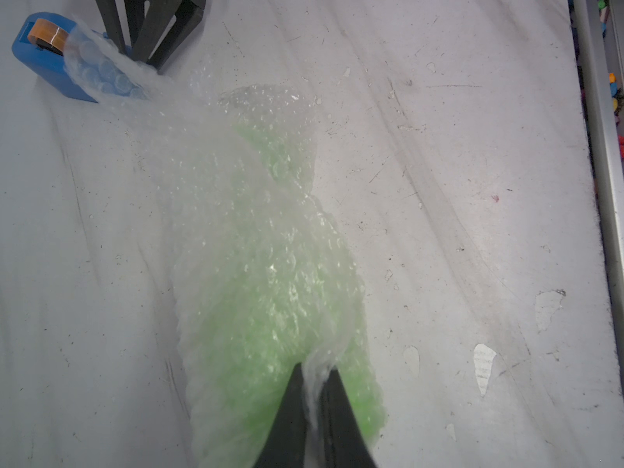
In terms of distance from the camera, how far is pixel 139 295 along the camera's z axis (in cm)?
23.7

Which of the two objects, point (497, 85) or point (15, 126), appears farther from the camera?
point (15, 126)

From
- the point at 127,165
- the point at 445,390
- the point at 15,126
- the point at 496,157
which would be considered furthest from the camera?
the point at 15,126

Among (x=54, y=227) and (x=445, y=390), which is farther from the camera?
(x=54, y=227)

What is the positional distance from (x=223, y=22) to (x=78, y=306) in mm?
301

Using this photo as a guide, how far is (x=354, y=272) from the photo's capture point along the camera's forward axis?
0.201 meters

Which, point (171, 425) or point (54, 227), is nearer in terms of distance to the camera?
point (171, 425)

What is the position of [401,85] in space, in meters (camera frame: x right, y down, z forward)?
(0.079, -0.123, 0.229)

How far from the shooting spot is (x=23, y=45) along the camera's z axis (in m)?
0.256

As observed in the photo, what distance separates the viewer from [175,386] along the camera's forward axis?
0.705 ft

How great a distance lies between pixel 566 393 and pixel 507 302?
0.195ft

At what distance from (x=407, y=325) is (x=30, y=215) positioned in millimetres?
380

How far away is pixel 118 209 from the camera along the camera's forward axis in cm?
25.9

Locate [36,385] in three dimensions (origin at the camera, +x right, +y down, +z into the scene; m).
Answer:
(-0.243, 0.125, 0.240)

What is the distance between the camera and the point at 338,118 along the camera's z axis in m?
0.234

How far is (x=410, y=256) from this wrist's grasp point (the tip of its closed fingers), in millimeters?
130

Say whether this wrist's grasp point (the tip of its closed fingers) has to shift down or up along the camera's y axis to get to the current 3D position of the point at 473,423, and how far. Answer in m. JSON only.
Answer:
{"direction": "down", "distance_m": 0.068}

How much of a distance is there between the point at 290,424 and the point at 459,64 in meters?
0.275

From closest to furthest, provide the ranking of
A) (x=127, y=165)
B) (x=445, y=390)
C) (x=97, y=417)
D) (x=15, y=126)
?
(x=445, y=390) → (x=97, y=417) → (x=127, y=165) → (x=15, y=126)

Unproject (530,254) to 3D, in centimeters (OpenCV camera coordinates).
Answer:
(15.8, 1.4, 18.4)

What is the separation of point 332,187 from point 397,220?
59 mm

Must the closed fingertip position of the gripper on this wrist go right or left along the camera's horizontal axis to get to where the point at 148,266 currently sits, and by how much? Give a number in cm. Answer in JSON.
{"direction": "left", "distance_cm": 14.9}

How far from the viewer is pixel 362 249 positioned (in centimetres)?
20.7

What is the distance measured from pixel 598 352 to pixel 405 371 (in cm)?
12.4

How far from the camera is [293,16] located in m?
0.266

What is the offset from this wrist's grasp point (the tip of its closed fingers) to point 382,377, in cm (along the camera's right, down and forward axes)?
(4.7, 4.7, 9.1)

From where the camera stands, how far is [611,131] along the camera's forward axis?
0.622 ft
